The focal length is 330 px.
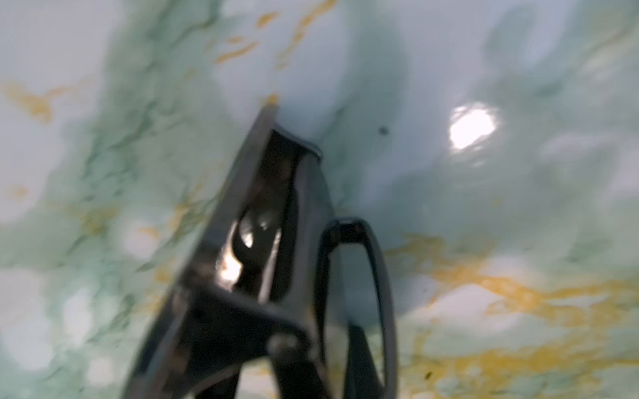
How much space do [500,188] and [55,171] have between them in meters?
0.102

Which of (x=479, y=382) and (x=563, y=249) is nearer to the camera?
(x=563, y=249)

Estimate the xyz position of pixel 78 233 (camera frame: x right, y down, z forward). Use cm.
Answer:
(-6.1, 0.8, 8.8)

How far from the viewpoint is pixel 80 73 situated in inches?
2.59

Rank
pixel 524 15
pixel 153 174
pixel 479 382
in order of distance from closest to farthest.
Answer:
pixel 524 15
pixel 153 174
pixel 479 382

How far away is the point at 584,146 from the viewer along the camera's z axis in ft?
0.224

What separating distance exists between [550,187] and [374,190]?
0.040 metres

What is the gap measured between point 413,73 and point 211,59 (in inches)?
1.56

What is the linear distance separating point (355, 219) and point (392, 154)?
18 mm

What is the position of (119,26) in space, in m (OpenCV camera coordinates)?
(-0.038, -0.031, 0.061)

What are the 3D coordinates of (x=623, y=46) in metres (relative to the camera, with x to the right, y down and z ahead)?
(0.057, -0.027, 0.057)

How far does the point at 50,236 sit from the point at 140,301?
0.092ft

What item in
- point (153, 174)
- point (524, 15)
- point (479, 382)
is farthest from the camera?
point (479, 382)

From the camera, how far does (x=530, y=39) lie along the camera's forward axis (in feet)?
0.189

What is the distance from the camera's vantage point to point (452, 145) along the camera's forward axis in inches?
2.74

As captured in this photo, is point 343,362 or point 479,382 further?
point 479,382

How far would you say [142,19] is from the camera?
0.060m

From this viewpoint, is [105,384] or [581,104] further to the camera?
[105,384]

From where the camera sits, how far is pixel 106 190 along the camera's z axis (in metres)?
0.080

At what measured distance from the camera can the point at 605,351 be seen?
10.2cm

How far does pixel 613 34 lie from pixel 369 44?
45 millimetres

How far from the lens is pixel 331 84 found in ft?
0.210

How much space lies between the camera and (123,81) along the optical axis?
6.6cm
